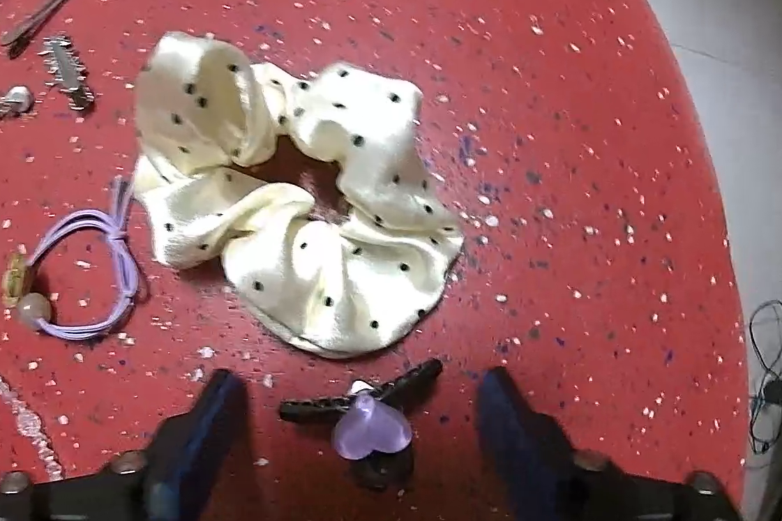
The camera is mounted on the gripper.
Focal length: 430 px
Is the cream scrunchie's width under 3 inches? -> yes
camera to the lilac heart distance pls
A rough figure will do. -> Estimated at 4 inches.
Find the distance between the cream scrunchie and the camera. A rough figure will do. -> Maybe 4 inches.
